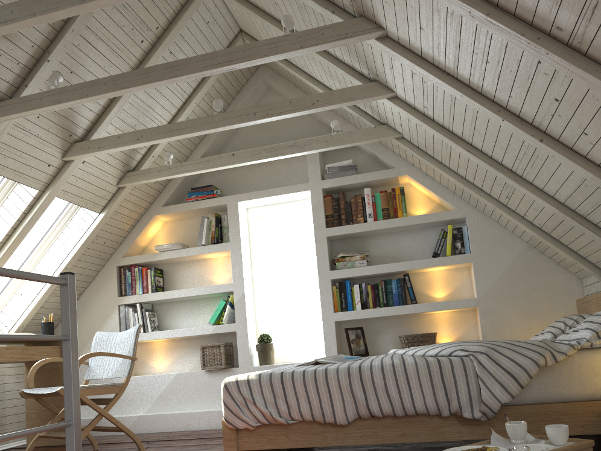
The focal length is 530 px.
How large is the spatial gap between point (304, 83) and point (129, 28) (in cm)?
137

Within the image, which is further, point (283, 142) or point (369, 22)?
point (283, 142)

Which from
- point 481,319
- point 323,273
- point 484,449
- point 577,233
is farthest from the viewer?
point 323,273

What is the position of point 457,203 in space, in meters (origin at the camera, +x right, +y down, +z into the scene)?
(1.14, -0.16, 3.91)

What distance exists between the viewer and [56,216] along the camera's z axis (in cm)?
411

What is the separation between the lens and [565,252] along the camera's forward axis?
3.21 meters

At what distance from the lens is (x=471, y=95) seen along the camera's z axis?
91.4 inches

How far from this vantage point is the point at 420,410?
1.93m

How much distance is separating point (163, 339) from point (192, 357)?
0.94ft

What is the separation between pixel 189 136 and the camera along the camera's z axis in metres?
3.30

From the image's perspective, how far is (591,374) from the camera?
1.86m

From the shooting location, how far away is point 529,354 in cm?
185

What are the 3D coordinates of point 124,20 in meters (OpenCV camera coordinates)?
(-1.01, -1.17, 3.23)

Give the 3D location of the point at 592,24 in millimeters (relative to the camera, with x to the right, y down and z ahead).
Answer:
(793, -541, 1521)

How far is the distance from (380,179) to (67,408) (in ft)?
9.91

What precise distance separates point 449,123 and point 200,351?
2.52m

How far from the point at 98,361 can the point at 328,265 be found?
177cm

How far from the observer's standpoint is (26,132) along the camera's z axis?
3.14m

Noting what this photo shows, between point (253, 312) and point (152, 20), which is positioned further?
point (253, 312)

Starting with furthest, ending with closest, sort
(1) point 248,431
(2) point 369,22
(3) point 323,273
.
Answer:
(3) point 323,273 → (2) point 369,22 → (1) point 248,431

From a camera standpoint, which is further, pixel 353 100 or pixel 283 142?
pixel 283 142

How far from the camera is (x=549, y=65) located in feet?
5.69

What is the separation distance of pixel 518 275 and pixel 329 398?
2225mm
